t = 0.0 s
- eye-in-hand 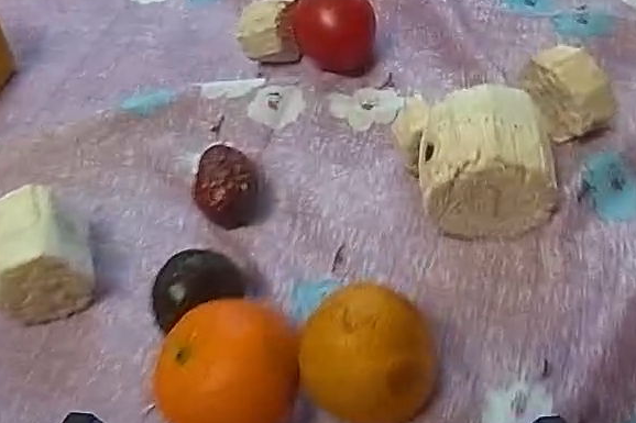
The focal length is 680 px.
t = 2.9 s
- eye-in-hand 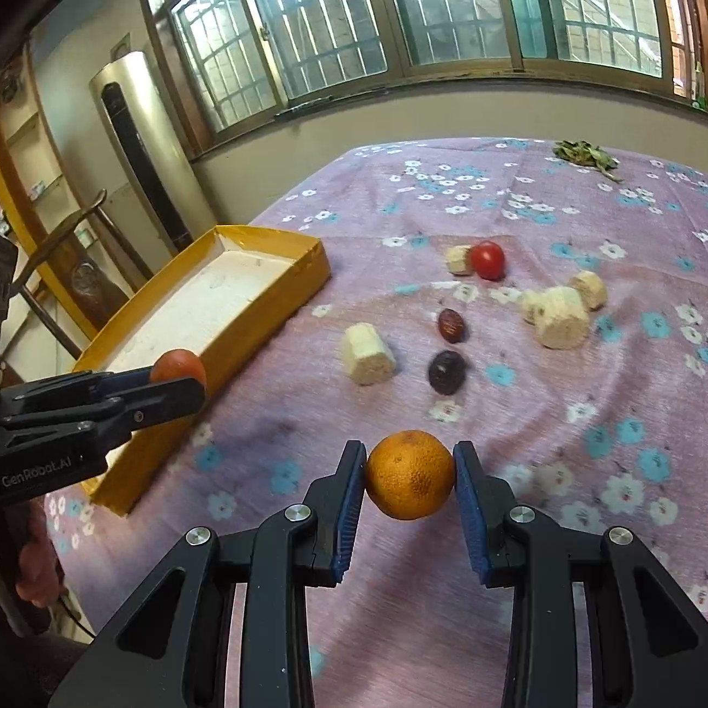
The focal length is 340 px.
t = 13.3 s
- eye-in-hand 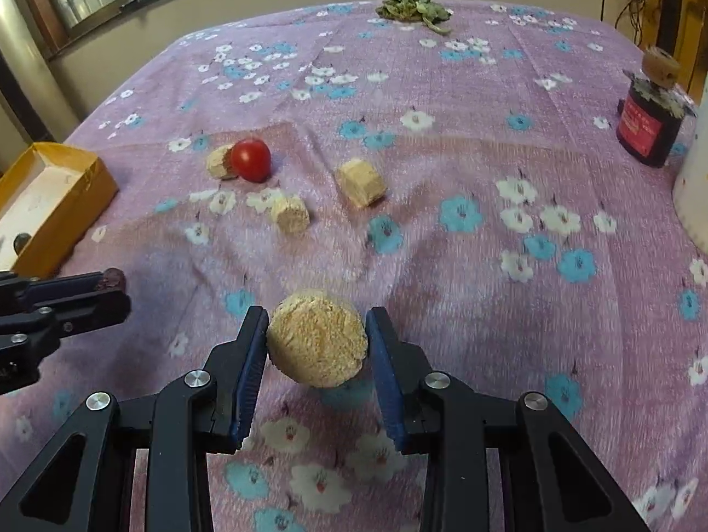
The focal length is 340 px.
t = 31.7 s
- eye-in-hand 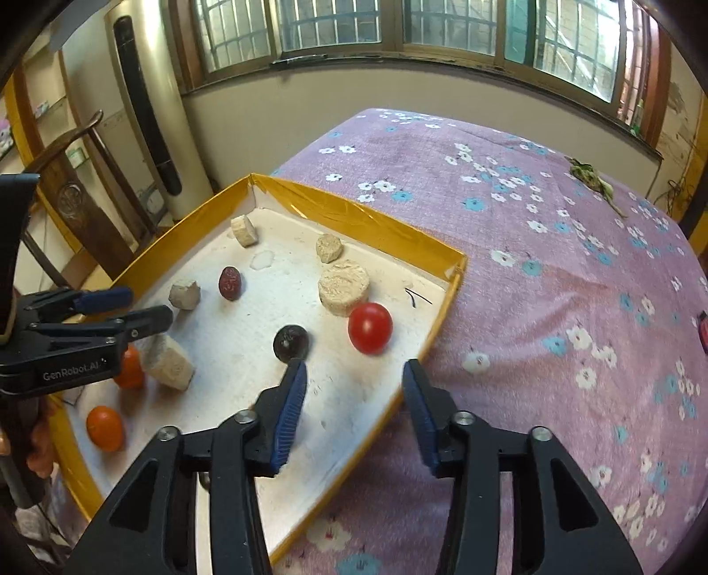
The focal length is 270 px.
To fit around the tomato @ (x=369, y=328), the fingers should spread 0.03 meters.
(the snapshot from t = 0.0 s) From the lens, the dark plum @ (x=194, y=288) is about 0.16 meters away.
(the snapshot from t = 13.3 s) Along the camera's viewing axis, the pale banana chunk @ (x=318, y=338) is 0.10 meters out.
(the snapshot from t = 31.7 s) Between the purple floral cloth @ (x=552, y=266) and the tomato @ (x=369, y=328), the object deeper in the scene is the purple floral cloth.
